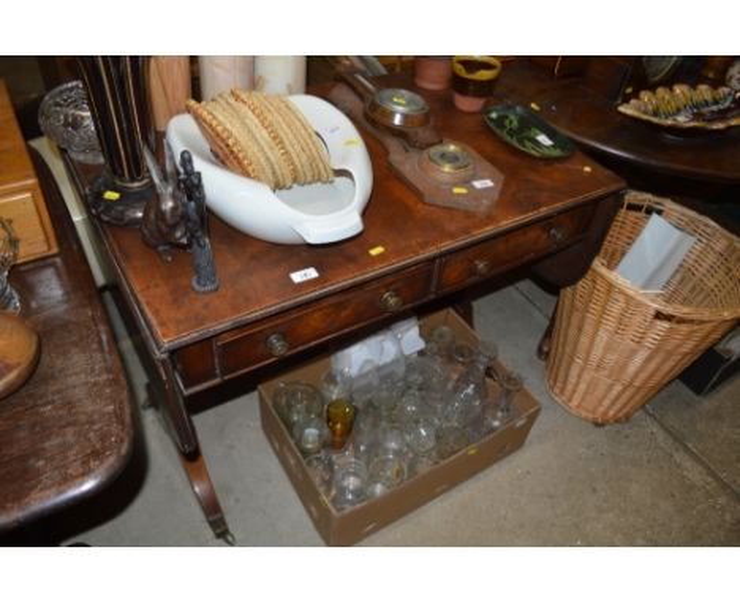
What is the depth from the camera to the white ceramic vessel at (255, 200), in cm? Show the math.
Edges: (176, 161), (371, 161)
Actual size across the line of sight ≈ 32.8 cm
Size in pixels = 371 - 176 = 195 px
Focal length ≈ 580 px
Depth = focal length * actual size / size in pixels = 580 * 32.8 / 195 = 97.6 cm
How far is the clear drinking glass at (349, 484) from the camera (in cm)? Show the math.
Edges: (350, 453), (349, 508)
Actual size across the line of sight ≈ 13.3 cm
Size in pixels = sqrt((350 - 349)^2 + (508 - 453)^2) = 55 px
Depth = focal length * actual size / size in pixels = 580 * 13.3 / 55 = 140.3 cm
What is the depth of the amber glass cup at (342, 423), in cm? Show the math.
Edges: (339, 398), (339, 449)
Actual size across the line of sight ≈ 12.1 cm
Size in pixels = 449 - 398 = 51 px
Depth = focal length * actual size / size in pixels = 580 * 12.1 / 51 = 137.6 cm
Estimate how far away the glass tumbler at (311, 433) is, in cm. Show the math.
Edges: (310, 416), (310, 455)
Actual size across the line of sight ≈ 9.7 cm
Size in pixels = 455 - 416 = 39 px
Depth = focal length * actual size / size in pixels = 580 * 9.7 / 39 = 144.3 cm
